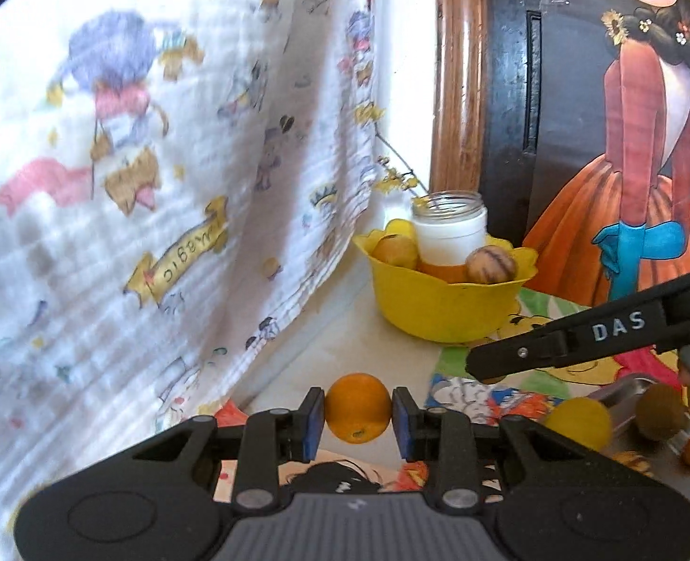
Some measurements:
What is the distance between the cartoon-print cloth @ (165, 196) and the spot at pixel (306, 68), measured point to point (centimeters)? About 19.5 cm apart.
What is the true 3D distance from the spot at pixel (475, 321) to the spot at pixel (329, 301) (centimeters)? 17.5 cm or so.
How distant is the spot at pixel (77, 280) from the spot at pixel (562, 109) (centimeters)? Around 77.9 cm.
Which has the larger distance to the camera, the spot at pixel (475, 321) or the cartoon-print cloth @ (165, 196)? The spot at pixel (475, 321) is further away.
